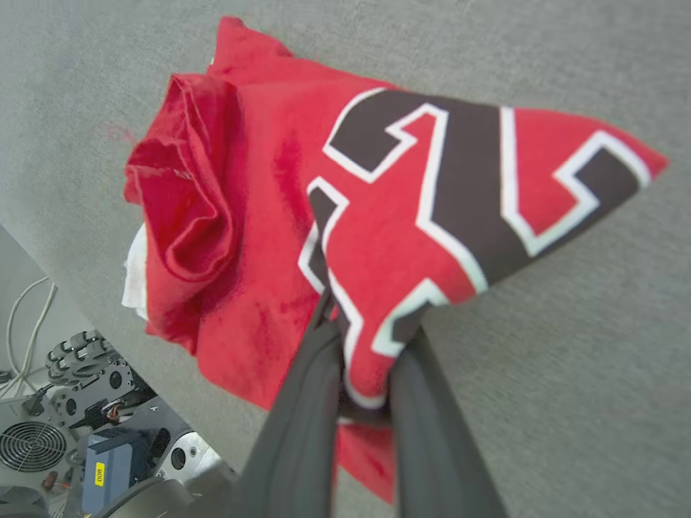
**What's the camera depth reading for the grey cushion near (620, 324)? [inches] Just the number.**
5.3

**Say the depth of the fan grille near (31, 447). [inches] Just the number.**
26.0

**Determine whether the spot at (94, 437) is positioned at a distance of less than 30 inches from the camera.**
yes

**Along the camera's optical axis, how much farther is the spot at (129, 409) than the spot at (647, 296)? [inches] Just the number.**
16.2

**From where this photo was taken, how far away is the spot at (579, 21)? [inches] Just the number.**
6.2

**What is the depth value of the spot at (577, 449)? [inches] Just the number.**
5.4

